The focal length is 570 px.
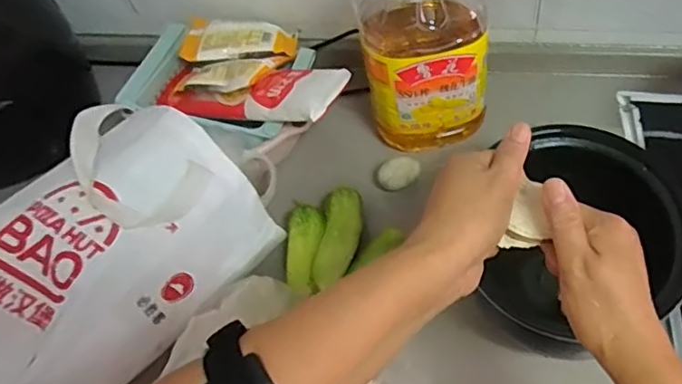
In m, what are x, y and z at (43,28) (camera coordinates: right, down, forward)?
(-0.392, -0.225, 0.840)

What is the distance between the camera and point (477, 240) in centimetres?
35.9

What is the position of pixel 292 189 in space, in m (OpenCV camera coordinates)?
(-0.060, -0.006, 0.805)

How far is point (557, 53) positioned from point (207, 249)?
54.6 centimetres

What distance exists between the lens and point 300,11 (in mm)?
827

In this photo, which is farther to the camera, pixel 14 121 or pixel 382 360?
pixel 14 121

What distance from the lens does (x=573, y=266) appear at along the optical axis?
13.37 inches

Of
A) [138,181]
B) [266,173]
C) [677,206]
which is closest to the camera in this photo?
[677,206]

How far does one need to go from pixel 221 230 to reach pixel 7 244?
0.18 meters

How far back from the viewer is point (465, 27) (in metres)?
0.63

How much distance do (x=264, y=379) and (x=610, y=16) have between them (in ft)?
2.28

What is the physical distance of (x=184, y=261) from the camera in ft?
2.08

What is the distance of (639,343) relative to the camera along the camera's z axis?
1.036 feet

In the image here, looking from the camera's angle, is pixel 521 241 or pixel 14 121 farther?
pixel 14 121

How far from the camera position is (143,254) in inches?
23.79

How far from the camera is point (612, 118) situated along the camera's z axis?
787 mm

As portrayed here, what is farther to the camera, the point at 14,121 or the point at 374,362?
the point at 14,121

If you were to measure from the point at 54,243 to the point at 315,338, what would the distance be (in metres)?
0.35

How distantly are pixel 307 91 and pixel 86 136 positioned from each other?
0.23 metres

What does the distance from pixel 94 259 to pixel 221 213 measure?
0.12 m

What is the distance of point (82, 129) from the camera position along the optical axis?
1.996 ft

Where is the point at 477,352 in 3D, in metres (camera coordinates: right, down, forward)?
(0.145, 0.166, 0.600)

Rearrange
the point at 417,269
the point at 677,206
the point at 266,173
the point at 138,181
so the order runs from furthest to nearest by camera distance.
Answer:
1. the point at 266,173
2. the point at 138,181
3. the point at 677,206
4. the point at 417,269
